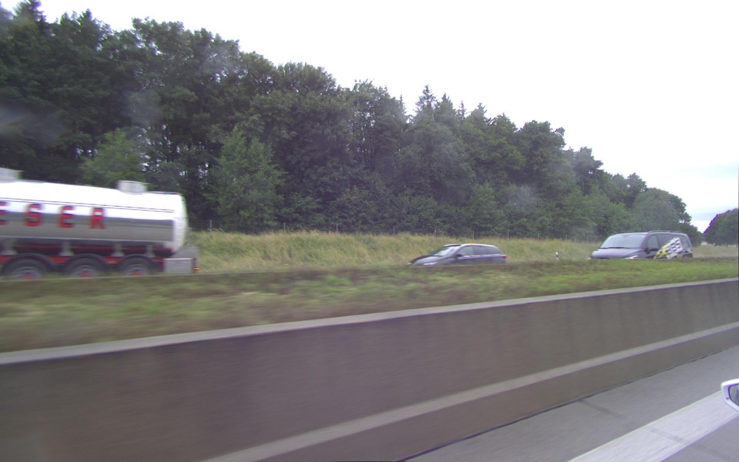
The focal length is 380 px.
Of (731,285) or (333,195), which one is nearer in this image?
(731,285)

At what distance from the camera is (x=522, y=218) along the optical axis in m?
53.7

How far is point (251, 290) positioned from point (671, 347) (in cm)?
487

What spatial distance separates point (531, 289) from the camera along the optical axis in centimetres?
403

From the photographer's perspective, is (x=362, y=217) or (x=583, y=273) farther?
(x=362, y=217)

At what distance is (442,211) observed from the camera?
49.5 m

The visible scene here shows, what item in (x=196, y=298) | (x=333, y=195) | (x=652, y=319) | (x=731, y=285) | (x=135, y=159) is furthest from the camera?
(x=333, y=195)

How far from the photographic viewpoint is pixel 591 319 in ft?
12.9

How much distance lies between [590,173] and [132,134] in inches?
3063

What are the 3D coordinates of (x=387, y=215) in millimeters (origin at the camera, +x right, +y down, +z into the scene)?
(1900, -2129, 46133)

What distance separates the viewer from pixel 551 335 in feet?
12.1

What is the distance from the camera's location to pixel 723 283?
5839 mm

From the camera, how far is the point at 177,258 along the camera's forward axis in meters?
12.9

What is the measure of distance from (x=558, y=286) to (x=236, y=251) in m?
12.3

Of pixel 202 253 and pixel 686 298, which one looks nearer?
pixel 686 298

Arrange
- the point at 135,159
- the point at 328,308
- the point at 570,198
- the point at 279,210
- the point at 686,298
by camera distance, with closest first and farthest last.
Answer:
the point at 328,308 < the point at 686,298 < the point at 135,159 < the point at 279,210 < the point at 570,198

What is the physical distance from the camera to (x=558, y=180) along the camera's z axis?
61.3 metres

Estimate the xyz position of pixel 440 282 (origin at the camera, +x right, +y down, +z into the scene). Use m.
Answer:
(0.81, 0.55, 4.52)

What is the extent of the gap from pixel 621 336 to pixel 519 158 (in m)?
62.9

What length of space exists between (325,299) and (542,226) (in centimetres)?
5753

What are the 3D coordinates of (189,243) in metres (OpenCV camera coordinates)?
(-6.31, 0.32, 13.12)

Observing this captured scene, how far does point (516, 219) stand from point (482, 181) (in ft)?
24.6

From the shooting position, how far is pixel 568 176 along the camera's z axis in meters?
62.8
